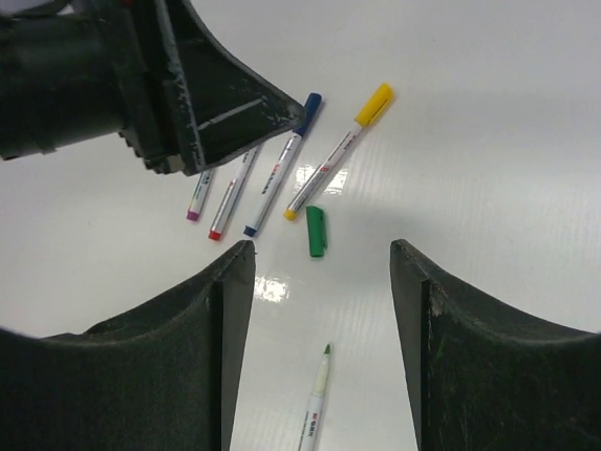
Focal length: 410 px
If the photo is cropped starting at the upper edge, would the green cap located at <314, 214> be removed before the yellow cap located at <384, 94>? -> no
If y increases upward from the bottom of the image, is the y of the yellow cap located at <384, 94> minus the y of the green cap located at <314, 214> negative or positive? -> positive
